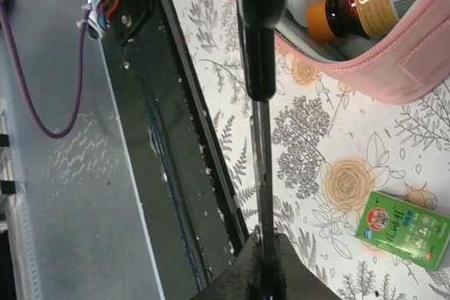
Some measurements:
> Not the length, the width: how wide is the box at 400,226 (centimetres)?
About 3.4 centimetres
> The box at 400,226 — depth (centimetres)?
About 23.9 centimetres
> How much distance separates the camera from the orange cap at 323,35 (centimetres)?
About 25.6 centimetres
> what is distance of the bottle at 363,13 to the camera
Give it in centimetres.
About 22.6 centimetres
